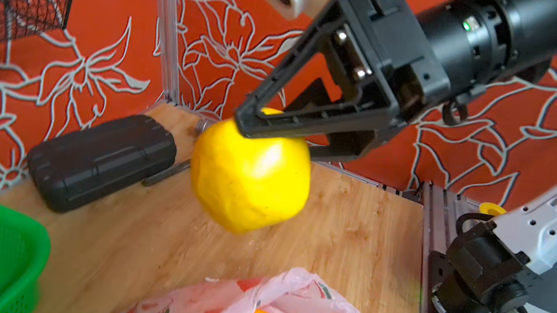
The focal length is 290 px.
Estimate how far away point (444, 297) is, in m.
0.432
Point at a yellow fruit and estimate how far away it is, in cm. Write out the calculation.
Position in the image: (250, 183)
Edge pixels: (190, 165), (308, 196)
Size in the image = sqrt((308 - 190)**2 + (196 - 165)**2) = 122 px
Actual size ~ 7.6 cm
Distance = focal length * actual size / size in the image = 290 * 7.6 / 122 = 18.1 cm
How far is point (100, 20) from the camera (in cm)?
62.9
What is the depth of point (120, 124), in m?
0.615
